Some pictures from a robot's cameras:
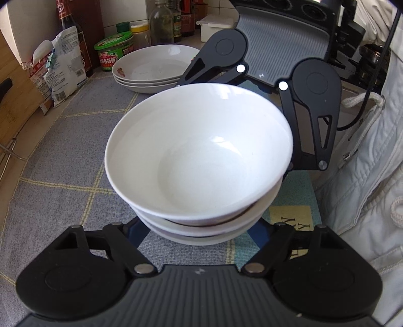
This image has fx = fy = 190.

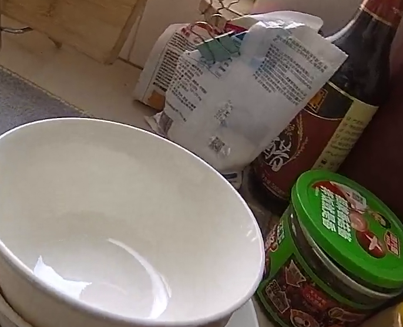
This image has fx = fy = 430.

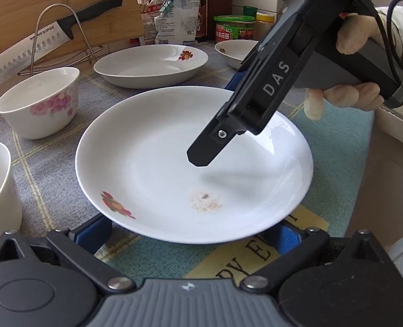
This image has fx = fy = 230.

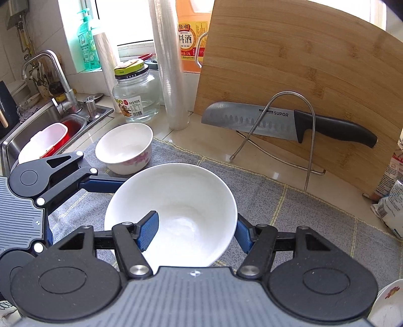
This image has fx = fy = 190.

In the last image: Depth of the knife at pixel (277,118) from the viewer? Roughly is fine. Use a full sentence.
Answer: The z-distance from the camera to the knife at pixel (277,118) is 10 inches.
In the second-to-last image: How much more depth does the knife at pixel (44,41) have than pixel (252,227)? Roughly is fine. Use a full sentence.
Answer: Compared with pixel (252,227), the knife at pixel (44,41) is farther from the lens by 6 inches.
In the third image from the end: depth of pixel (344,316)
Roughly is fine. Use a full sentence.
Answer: The distance from the camera to pixel (344,316) comes out to 10 inches.
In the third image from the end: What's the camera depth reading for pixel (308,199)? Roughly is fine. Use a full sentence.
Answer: The picture puts pixel (308,199) at a depth of 11 inches.
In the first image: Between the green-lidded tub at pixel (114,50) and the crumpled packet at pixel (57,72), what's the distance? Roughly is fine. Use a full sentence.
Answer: Measured point to point, the green-lidded tub at pixel (114,50) and the crumpled packet at pixel (57,72) are 6 inches apart.
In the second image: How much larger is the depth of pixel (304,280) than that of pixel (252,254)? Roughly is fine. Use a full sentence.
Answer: The range offset of pixel (304,280) beyond pixel (252,254) is 4 inches.
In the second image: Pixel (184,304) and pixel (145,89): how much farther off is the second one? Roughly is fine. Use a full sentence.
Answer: Subtracting the depth of pixel (184,304) from that of pixel (145,89) gives 10 inches.
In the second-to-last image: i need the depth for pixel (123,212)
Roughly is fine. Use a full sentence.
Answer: Along the camera's viewing axis, pixel (123,212) is 5 inches out.
